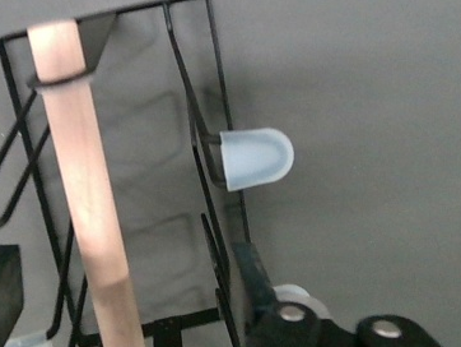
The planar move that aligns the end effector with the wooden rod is 1.7 centimetres left and 8.1 centimetres up.
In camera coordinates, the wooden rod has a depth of 13.3 centimetres.
